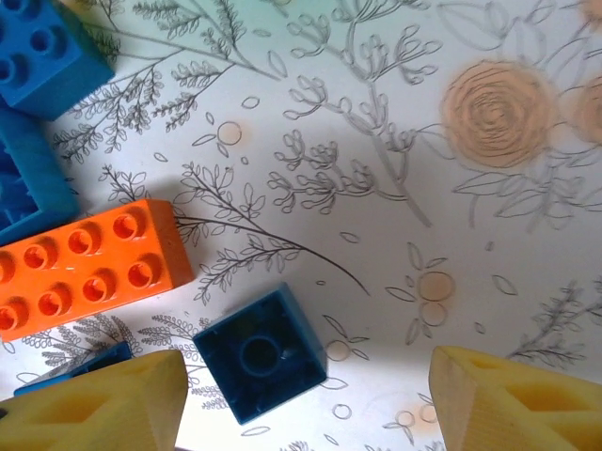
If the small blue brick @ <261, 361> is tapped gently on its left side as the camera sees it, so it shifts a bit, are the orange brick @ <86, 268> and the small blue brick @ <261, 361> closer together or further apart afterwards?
further apart
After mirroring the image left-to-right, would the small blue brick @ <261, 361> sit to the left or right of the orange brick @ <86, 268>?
left
